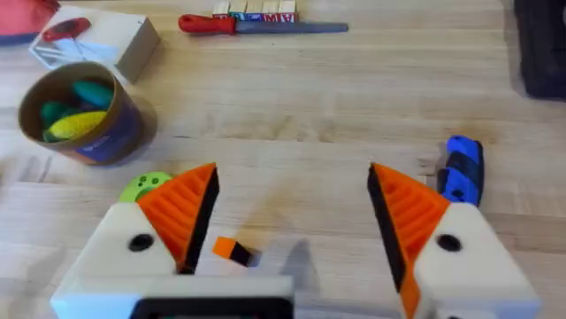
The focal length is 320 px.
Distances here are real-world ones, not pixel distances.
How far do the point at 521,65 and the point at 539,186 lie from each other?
20.2 cm

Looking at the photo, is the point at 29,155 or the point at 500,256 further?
the point at 29,155

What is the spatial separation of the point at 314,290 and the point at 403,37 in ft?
1.423

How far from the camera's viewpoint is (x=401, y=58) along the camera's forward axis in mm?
538

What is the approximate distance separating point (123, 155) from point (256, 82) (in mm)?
240

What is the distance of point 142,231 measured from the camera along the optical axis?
0.408ft

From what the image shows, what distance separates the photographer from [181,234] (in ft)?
0.420

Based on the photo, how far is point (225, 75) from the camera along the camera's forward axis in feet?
1.835

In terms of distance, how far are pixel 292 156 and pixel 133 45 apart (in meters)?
0.340

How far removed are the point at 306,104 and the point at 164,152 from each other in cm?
23.5

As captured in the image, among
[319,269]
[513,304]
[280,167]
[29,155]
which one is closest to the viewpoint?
[513,304]

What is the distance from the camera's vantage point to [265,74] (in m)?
0.551

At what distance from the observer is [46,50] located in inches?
22.88

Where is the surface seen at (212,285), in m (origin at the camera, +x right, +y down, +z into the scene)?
(-0.022, 0.040, 0.098)

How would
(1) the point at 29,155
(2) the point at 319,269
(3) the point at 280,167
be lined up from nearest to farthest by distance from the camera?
(2) the point at 319,269 → (3) the point at 280,167 → (1) the point at 29,155

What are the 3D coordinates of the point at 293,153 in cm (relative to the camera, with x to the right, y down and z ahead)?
(0.9, -0.1, 48.1)

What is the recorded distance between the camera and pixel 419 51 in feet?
1.770

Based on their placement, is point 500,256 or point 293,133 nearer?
point 500,256

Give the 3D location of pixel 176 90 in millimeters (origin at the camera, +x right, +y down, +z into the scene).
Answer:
(-190, -110, 557)

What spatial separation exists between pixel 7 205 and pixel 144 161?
0.216m

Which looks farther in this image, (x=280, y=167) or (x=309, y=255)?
(x=280, y=167)

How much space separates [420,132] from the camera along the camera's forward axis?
47.6cm

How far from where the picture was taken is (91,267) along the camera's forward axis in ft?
0.351
